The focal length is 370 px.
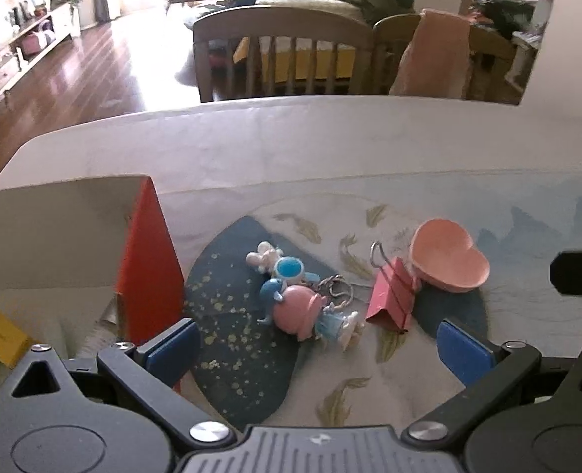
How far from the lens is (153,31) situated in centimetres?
300.2

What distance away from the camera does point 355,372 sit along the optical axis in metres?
0.238

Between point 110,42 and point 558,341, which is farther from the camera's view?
point 110,42

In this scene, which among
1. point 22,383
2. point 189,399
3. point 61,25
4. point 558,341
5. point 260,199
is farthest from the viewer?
point 61,25

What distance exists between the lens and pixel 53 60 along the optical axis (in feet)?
8.933

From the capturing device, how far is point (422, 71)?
892 mm

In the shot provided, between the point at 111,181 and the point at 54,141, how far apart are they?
319mm

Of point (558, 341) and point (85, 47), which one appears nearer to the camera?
point (558, 341)

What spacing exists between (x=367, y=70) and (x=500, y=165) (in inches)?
20.95

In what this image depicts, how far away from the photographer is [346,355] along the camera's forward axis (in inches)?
9.72

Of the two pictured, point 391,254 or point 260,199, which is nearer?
point 391,254

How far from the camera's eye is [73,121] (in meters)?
1.938

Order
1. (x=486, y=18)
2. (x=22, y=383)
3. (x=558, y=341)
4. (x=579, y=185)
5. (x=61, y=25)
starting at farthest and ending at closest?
(x=61, y=25), (x=486, y=18), (x=579, y=185), (x=558, y=341), (x=22, y=383)

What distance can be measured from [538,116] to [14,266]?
74.3 cm

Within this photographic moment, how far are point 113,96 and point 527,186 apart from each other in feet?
7.940

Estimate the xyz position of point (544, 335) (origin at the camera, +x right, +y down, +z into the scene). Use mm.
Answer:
(208, 83, 249)

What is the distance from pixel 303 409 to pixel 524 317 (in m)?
0.195

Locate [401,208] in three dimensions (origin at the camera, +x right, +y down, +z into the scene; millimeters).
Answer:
(105, -27, 347)

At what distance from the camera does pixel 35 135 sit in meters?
1.843

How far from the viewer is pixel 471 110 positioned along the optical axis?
1.638 ft

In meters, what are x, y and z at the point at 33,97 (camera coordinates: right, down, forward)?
(-2.000, -1.048, 2.216)

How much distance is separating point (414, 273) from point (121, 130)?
390mm

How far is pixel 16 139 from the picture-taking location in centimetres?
182.2
